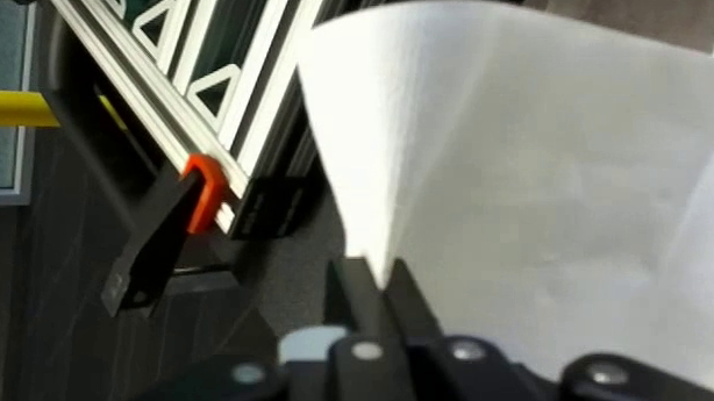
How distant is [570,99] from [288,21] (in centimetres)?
22.9

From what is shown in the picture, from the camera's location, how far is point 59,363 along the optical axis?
2.736 m

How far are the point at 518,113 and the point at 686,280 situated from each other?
2.08 inches

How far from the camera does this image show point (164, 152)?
1.567 ft

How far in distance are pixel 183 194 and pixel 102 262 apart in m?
2.138

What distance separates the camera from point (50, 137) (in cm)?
273.6

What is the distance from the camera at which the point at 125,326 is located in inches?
93.14

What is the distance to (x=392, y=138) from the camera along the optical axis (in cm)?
17.0

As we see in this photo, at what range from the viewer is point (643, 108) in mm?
194

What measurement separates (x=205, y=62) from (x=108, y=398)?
222.1 cm

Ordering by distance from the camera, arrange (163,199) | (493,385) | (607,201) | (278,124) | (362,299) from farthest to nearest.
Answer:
(163,199)
(278,124)
(607,201)
(362,299)
(493,385)

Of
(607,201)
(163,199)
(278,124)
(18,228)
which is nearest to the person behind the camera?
(607,201)

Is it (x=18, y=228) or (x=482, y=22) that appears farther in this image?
(x=18, y=228)

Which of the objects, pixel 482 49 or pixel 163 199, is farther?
pixel 163 199

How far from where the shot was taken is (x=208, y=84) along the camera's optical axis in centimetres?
44.6

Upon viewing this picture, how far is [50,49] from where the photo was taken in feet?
1.961

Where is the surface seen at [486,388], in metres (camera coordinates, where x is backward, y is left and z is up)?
(-0.122, -0.017, -0.026)

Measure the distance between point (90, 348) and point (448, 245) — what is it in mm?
2559

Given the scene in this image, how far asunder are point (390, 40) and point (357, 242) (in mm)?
40

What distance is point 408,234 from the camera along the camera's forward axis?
0.567ft

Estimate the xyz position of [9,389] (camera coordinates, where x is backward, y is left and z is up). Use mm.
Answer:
(-3130, 1339, -738)

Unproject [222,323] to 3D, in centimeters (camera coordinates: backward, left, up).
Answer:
(-197.8, 31.5, -29.0)
